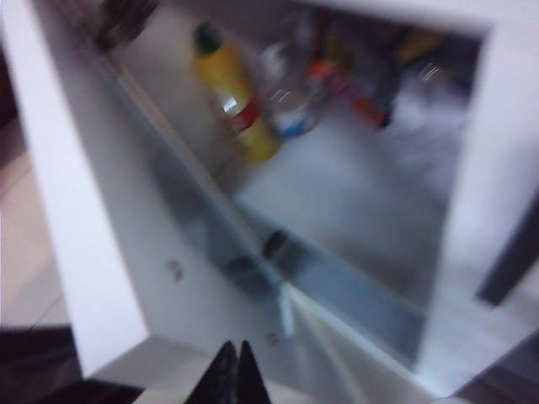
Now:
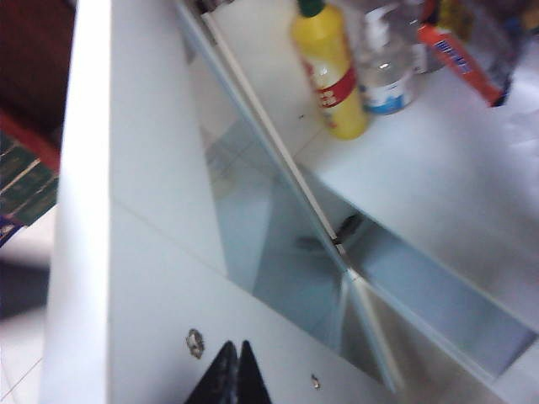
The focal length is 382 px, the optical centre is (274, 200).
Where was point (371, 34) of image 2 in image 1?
[270, 68]
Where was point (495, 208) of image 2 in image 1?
[389, 214]
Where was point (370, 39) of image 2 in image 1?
[269, 71]
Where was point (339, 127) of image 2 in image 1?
[251, 150]
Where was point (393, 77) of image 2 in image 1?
[295, 103]
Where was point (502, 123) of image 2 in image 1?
[392, 139]
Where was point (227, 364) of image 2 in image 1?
on the gripper
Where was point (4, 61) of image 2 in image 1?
out of view
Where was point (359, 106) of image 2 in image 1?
[267, 130]
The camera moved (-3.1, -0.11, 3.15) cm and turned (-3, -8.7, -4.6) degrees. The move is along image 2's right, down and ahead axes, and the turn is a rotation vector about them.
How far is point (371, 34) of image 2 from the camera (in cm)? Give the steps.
Match in image 1: (270, 68)
Lens distortion: small
With the camera's turn undone = (270, 68) rotated by (3, 8.7, 4.6) degrees = (341, 46)
Shift in x = 341 - 371 = -30 px
Pixels from centre = 341 - 274 = 67 px
Depth = (focal length * move right - pixels from centre * move ahead) / shift = (382 * (-3.1) - 67 * 3.15) / (-30) = (-1184.2 - 211.05) / (-30) = -1395.25 / (-30) = 46.5 cm
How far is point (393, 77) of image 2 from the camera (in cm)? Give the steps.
Match in image 1: (295, 103)
Lens distortion: small
With the camera's turn undone = (295, 103) rotated by (3, 8.7, 4.6) degrees = (364, 83)
Shift in x = 364 - 393 = -29 px
Pixels from centre = 364 - 274 = 90 px
Depth = (focal length * move right - pixels from centre * move ahead) / shift = (382 * (-3.1) - 90 * 3.15) / (-29) = (-1184.2 - 283.5) / (-29) = -1467.7 / (-29) = 50.6 cm
